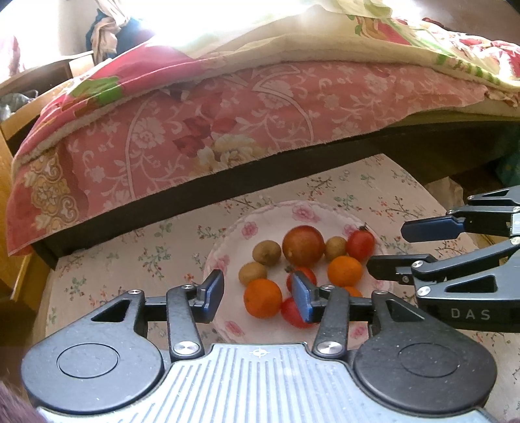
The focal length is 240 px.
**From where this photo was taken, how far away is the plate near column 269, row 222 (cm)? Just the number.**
27.7

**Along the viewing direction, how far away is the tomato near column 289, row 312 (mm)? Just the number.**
197

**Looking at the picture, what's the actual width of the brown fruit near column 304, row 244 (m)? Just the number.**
0.043

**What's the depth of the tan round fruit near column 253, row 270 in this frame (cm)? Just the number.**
22.5

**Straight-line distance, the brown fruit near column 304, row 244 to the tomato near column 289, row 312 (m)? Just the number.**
0.066

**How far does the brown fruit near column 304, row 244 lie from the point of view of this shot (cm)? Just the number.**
22.9

